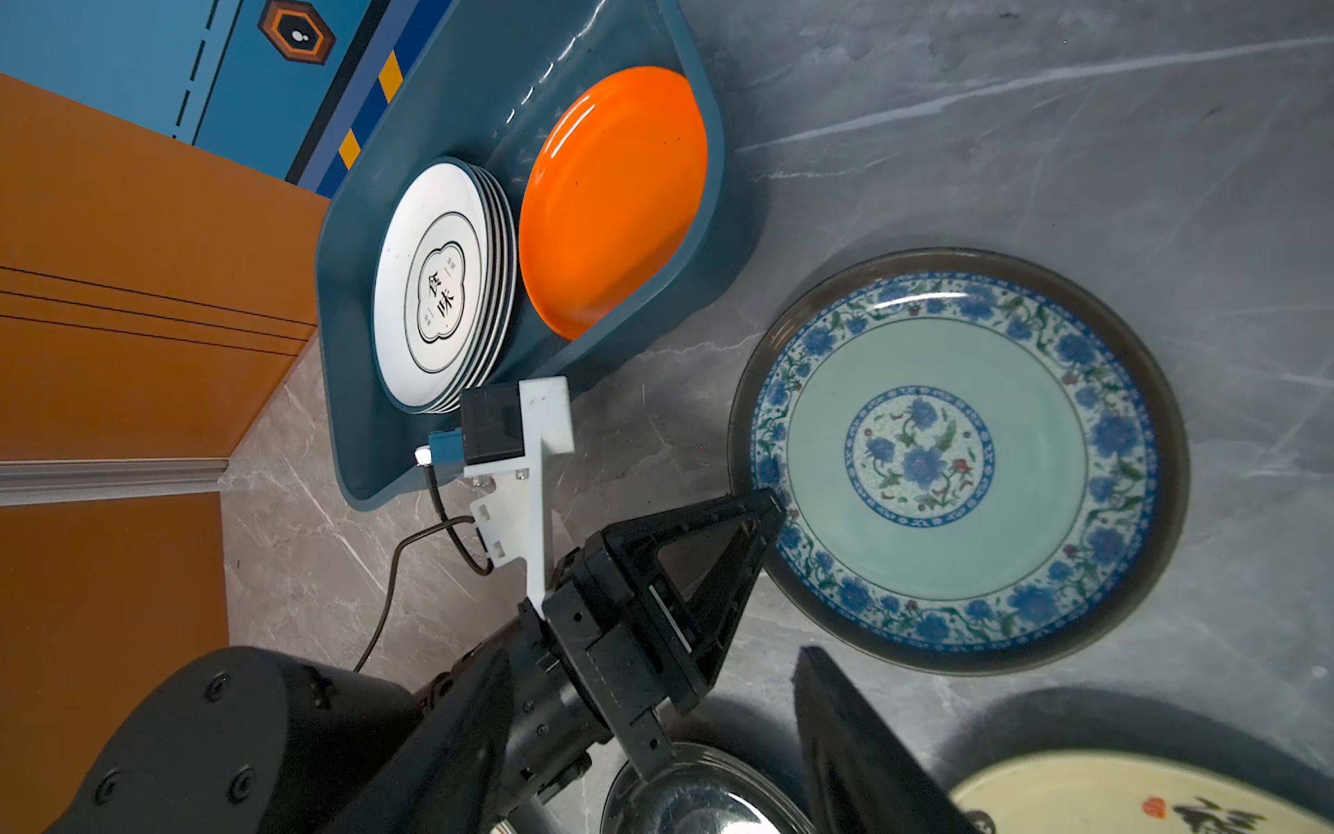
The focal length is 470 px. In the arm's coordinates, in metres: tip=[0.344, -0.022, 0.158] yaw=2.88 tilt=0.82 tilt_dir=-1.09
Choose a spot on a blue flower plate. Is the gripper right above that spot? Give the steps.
Blue flower plate: at (956, 418)
Spot straight below the gripper: (835, 550)
Error right in the image ≈ 0.050 m
Error up in the image ≈ 0.054 m
Image right, in the arm's axes = (cos(yaw), sin(yaw)) = (cos(2.88), sin(2.88)) = (-0.966, 0.259)
Image up, in the arm's axes = (-sin(yaw), cos(yaw)) = (-0.259, -0.966)
Move = error right × image right + error up × image up = 0.050 × (-0.966, 0.259) + 0.054 × (-0.259, -0.966) = (-0.062, -0.039) m
New position = tip + move = (0.344, -0.022) + (-0.062, -0.039) = (0.282, -0.061) m
Distance to move = √((-0.062)² + (-0.039)²) = 0.073 m
Lined up (within 0.02 m)? 0.073 ≥ 0.02, so no
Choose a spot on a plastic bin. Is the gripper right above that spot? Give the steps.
Plastic bin: at (511, 59)
Spot straight below the gripper: (835, 550)
Error right in the image ≈ -0.189 m
Error up in the image ≈ 0.291 m
Image right, in the arm's axes = (cos(yaw), sin(yaw)) = (cos(2.88), sin(2.88)) = (-0.966, 0.259)
Image up, in the arm's axes = (-sin(yaw), cos(yaw)) = (-0.259, -0.966)
Move = error right × image right + error up × image up = -0.189 × (-0.966, 0.259) + 0.291 × (-0.259, -0.966) = (0.107, -0.330) m
New position = tip + move = (0.344, -0.022) + (0.107, -0.330) = (0.451, -0.352) m
Distance to move = √(0.107² + (-0.330)²) = 0.347 m
Lined up (within 0.02 m)? 0.347 ≥ 0.02, so no
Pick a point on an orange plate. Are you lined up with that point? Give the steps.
Orange plate: at (613, 195)
Spot straight below the gripper: (835, 550)
Error right in the image ≈ -0.119 m
Error up in the image ≈ 0.189 m
Image right, in the arm's axes = (cos(yaw), sin(yaw)) = (cos(2.88), sin(2.88)) = (-0.966, 0.259)
Image up, in the arm's axes = (-sin(yaw), cos(yaw)) = (-0.259, -0.966)
Move = error right × image right + error up × image up = -0.119 × (-0.966, 0.259) + 0.189 × (-0.259, -0.966) = (0.066, -0.213) m
New position = tip + move = (0.344, -0.022) + (0.066, -0.213) = (0.410, -0.235) m
Distance to move = √(0.066² + (-0.213)²) = 0.223 m
Lined up (within 0.02 m)? 0.223 ≥ 0.02, so no
